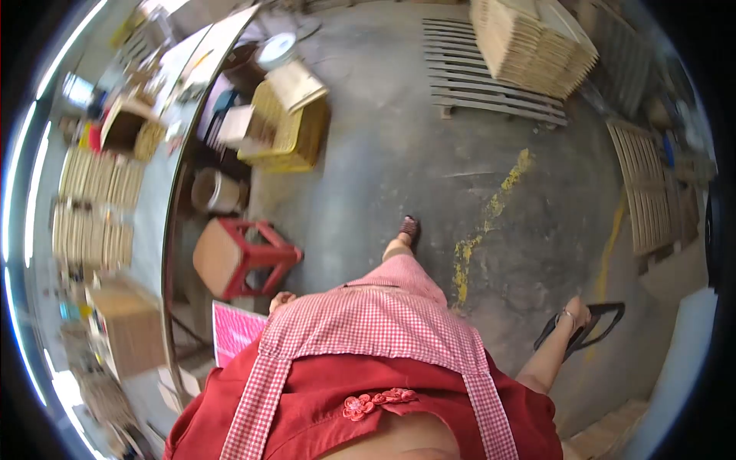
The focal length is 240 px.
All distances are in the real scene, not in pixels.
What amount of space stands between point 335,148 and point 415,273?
1.019 meters

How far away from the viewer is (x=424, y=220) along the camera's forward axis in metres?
1.262

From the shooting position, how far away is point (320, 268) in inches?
55.16

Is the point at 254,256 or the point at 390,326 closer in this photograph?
the point at 390,326

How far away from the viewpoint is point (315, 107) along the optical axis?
133.9 centimetres

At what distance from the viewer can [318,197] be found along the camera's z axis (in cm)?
138.4

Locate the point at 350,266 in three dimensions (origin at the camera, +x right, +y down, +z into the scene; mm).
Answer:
(-75, 190, 1359)

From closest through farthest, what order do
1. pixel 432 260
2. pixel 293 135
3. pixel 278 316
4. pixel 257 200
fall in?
1. pixel 278 316
2. pixel 293 135
3. pixel 432 260
4. pixel 257 200

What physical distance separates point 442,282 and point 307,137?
1157 mm

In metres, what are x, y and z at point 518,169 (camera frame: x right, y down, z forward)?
(0.940, -0.393, 1.178)

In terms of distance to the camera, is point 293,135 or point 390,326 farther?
point 293,135

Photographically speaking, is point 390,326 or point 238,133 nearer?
point 390,326

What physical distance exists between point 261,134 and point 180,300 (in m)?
1.194

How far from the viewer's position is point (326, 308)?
0.245m

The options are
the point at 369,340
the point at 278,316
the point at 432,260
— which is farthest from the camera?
the point at 432,260

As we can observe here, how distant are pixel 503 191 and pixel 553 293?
73.5cm

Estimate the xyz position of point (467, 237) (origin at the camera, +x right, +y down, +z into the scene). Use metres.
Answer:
(0.574, 0.023, 1.225)

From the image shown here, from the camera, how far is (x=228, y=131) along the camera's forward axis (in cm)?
94.8

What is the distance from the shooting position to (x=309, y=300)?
0.879ft

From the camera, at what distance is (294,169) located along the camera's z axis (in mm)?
1347

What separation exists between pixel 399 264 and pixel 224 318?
90.5cm

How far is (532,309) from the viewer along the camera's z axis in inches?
44.56

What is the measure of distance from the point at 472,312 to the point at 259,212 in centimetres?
143.1
